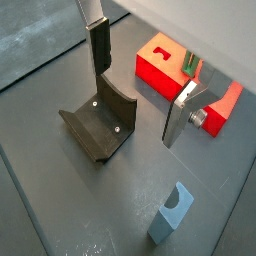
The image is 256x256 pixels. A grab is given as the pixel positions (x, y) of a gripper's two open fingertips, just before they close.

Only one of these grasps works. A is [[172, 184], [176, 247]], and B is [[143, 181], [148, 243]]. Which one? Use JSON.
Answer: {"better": "A", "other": "slips"}

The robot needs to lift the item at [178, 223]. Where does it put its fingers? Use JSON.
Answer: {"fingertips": [[157, 197], [185, 231]]}

